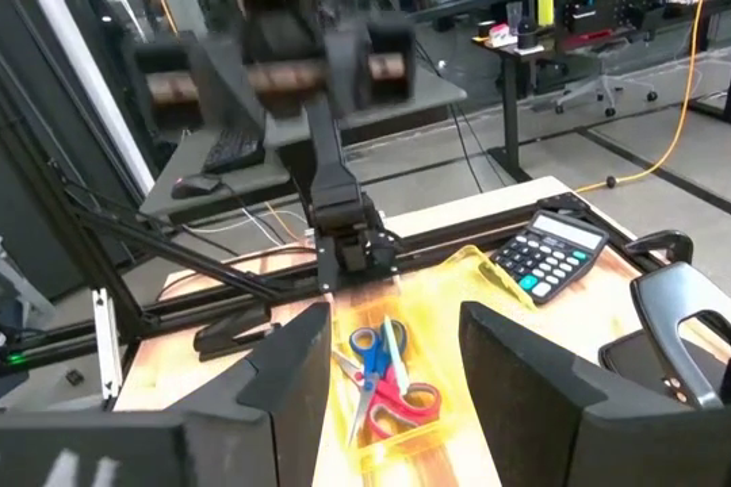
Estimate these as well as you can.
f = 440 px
[request] Estimate how far the red-handled scissors near (404, 406) sits to the left or right of the gripper tips. Roughly is fine.
[reply] Right 4 cm.
[request] How far forward of the tool tip is the red-handled scissors near (404, 406), along the tool axis? Roughly is fine.
[reply] 28 cm.
